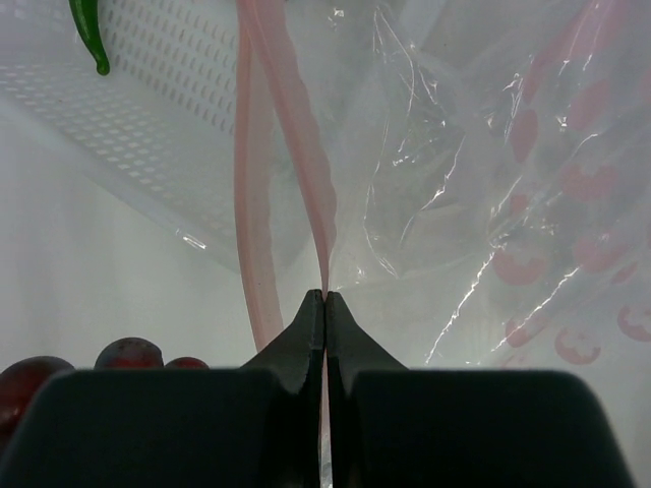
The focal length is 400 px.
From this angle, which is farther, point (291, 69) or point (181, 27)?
point (181, 27)

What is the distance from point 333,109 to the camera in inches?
12.08

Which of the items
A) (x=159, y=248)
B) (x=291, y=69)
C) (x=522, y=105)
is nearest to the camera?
(x=522, y=105)

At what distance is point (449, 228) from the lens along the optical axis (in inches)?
11.95

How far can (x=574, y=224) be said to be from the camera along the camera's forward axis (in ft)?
0.901

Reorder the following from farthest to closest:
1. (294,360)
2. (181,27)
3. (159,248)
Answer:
1. (159,248)
2. (181,27)
3. (294,360)

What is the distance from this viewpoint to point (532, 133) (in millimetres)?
272

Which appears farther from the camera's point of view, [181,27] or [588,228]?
[181,27]

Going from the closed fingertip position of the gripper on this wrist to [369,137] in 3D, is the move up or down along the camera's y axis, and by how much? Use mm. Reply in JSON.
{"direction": "up", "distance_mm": 104}

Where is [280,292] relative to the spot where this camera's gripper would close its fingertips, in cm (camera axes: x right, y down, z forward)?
(-4.3, 2.0, 21.3)

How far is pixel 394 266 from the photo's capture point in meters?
0.322

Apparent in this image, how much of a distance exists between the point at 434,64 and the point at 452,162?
0.229ft

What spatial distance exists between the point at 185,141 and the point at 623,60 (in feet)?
1.037

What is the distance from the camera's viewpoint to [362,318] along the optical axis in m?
0.340

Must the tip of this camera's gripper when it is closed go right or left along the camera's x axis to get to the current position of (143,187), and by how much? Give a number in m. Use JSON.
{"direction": "left", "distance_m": 0.124}

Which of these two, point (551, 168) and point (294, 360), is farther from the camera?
point (551, 168)

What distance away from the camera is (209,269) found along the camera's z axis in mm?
387

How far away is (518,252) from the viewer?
0.955 feet

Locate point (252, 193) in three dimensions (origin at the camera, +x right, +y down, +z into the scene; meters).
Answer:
(-0.066, -0.047, 0.342)

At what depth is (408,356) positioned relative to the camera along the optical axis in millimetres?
338

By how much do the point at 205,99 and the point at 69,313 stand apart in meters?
0.315

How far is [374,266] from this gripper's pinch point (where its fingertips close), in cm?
18.1

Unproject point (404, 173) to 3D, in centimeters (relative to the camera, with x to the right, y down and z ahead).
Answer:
(5.7, -5.7, 30.3)

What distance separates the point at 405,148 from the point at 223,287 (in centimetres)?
21.4

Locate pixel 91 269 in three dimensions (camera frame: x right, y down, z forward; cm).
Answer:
(-26.5, 2.4, 43.9)

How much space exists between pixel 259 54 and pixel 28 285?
0.406m

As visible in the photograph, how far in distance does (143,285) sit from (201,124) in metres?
0.186
